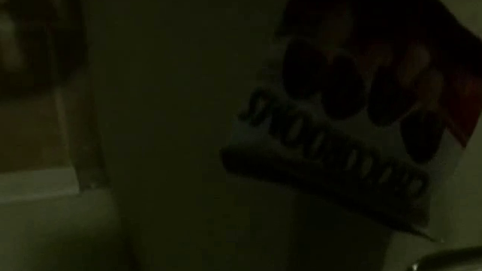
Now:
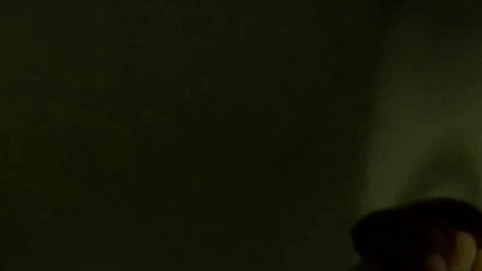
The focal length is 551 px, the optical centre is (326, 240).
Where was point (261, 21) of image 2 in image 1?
out of view
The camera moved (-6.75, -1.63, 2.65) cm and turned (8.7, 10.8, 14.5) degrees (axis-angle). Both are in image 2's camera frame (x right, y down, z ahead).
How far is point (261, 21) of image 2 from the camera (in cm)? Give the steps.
Same point in image 1: out of view, so can't triangulate
Depth by eye ≈ 18.5 cm
